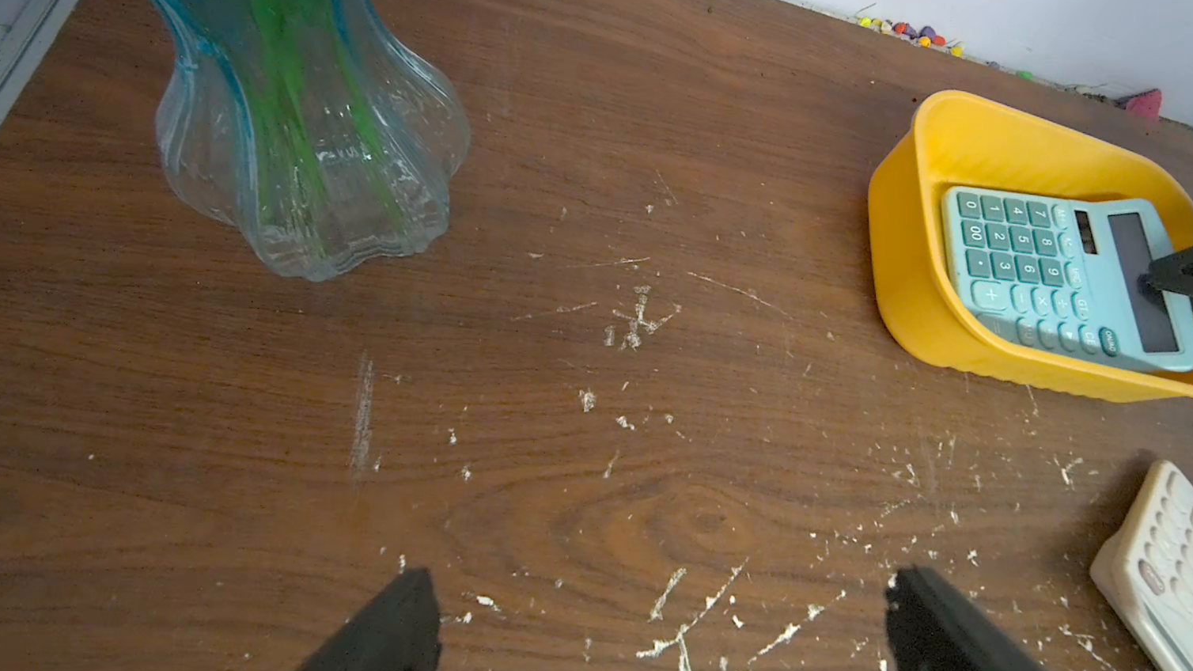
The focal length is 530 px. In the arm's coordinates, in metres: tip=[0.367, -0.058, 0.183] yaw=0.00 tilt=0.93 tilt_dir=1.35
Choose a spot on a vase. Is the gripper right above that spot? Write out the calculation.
Vase: at (312, 127)
Going straight down, the gripper lands at: (550, 572)
Offset right in the image: about -0.107 m
Offset up in the image: about 0.136 m
Image right, in the arm's axes = (cos(yaw), sin(yaw)) = (cos(0.00), sin(0.00)) = (1.000, 0.000)
Image up, in the arm's axes = (-sin(yaw), cos(yaw)) = (0.000, 1.000)
Move = offset right * image right + offset up * image up = -0.107 * (1.000, 0.000) + 0.136 * (0.000, 1.000) = (-0.107, 0.136) m
Goal = tip + move = (0.367, -0.058) + (-0.107, 0.136) = (0.260, 0.078) m
Distance to move = sqrt((-0.107)^2 + 0.136^2) = 0.173 m
Lined up (within 0.02 m)? 0.173 >= 0.02, so no
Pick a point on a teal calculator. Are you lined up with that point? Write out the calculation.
Teal calculator: at (1045, 259)
Going straight down, the gripper lands at: (550, 572)
Offset right in the image: about 0.291 m
Offset up in the image: about 0.167 m
Image right, in the arm's axes = (cos(yaw), sin(yaw)) = (cos(0.00), sin(0.00)) = (1.000, 0.000)
Image up, in the arm's axes = (-sin(yaw), cos(yaw)) = (0.000, 1.000)
Move = offset right * image right + offset up * image up = 0.291 * (1.000, 0.000) + 0.167 * (0.000, 1.000) = (0.291, 0.167) m
Goal = tip + move = (0.367, -0.058) + (0.291, 0.167) = (0.658, 0.109) m
Distance to move = sqrt(0.291^2 + 0.167^2) = 0.336 m
Lined up (within 0.02 m)? 0.336 >= 0.02, so no
